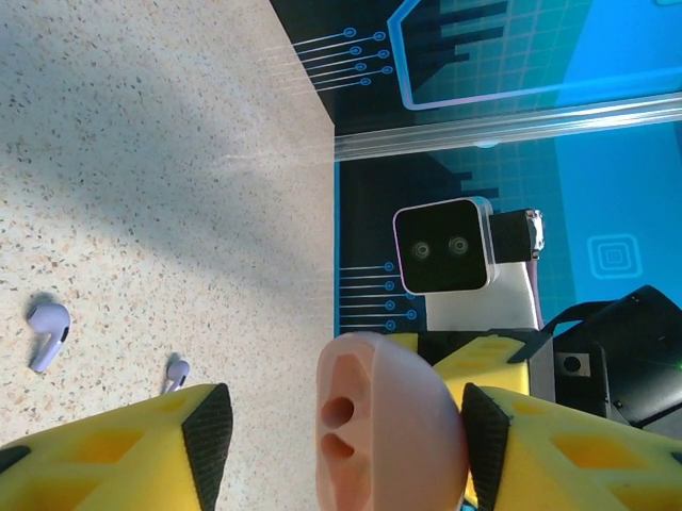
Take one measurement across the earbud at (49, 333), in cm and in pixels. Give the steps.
Real size ≈ 2.9 cm
Endpoints: (49, 303), (49, 363)
Size in the image = 363 - 303 = 60 px
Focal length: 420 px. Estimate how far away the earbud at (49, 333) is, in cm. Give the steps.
Distance = focal length × real size / size in the image = 420 × 2.9 / 60 = 20.3 cm
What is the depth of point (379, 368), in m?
0.086
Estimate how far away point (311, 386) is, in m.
0.587
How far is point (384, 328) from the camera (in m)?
0.764
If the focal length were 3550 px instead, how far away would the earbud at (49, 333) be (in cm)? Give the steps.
Distance = focal length × real size / size in the image = 3550 × 2.9 / 60 = 171.6 cm
